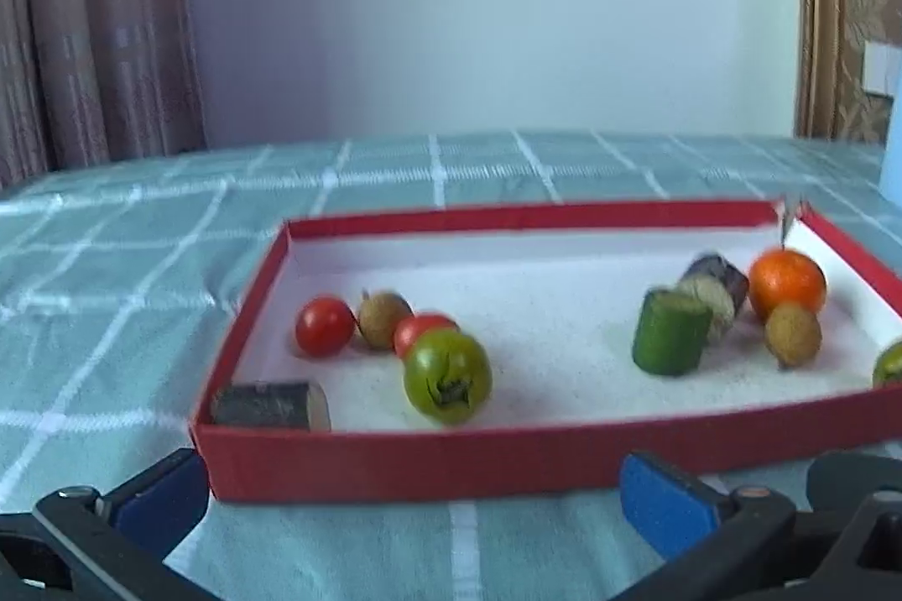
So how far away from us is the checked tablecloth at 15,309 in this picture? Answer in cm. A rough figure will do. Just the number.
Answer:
34
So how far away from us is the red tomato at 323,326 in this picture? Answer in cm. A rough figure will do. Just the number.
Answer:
28
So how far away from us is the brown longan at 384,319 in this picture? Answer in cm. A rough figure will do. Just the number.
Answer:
27
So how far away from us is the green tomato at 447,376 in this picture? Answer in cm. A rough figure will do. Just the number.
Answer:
22
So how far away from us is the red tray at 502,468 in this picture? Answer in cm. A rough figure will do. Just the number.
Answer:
19
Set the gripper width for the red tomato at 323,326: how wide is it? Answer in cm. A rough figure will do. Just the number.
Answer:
3
